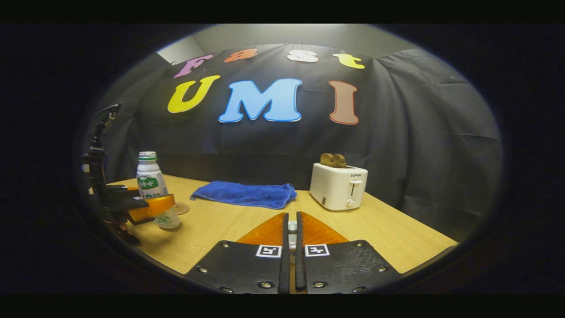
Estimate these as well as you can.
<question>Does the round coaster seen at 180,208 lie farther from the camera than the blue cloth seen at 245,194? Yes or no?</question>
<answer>no</answer>
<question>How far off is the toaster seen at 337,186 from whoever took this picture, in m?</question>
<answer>about 0.344 meters</answer>
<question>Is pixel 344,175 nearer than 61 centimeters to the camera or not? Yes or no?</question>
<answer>yes</answer>
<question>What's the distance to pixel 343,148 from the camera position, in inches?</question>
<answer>about 20.6 inches</answer>
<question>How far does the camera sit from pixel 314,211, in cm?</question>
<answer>about 36.1 centimeters</answer>
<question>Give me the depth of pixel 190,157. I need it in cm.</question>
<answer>about 54.3 centimeters</answer>
